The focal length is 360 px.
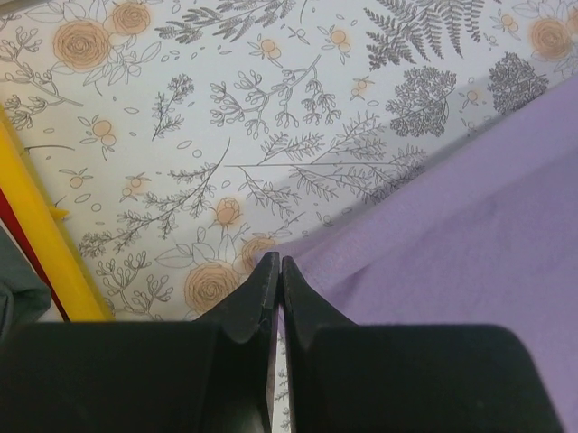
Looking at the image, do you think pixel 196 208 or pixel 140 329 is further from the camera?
pixel 196 208

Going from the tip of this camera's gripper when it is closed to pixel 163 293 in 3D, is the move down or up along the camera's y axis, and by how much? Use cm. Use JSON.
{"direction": "down", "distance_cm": 3.3}

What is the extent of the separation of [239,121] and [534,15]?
279 millimetres

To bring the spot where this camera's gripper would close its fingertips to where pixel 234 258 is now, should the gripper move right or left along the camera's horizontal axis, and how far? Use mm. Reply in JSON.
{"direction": "left", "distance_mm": 32}

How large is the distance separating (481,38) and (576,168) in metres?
0.134

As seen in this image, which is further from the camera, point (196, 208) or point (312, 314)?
point (196, 208)

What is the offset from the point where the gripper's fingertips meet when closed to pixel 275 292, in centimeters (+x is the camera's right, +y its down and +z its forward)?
(-0.1, 0.3, -4.5)

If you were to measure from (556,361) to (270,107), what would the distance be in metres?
0.291

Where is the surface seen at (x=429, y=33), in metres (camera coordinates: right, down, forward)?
(0.124, -0.156, 0.294)

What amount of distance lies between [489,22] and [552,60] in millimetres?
66

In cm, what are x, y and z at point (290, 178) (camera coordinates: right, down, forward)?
(0.6, -3.1, 26.4)

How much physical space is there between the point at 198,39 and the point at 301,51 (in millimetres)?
80

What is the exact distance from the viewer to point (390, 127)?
0.917 feet

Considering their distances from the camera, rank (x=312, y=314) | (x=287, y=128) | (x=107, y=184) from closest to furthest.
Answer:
(x=312, y=314) → (x=107, y=184) → (x=287, y=128)

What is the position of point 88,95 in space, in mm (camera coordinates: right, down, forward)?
(-139, -90, 252)

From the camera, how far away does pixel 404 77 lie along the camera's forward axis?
0.286 metres

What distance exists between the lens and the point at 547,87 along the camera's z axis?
303mm

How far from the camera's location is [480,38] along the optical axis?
30.0 cm

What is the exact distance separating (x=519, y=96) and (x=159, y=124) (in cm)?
29.7

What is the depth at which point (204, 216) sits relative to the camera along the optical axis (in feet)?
0.830

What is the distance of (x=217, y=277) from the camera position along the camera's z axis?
0.250 m

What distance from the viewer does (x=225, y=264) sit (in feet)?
0.824

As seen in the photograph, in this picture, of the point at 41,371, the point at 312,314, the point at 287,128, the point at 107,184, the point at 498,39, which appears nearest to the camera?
the point at 41,371

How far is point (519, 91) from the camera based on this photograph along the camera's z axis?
0.299 m

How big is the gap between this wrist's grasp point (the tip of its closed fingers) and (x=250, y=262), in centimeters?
10.7

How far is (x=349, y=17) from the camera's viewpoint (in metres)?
0.286

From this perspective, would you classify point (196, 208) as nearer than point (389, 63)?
Yes
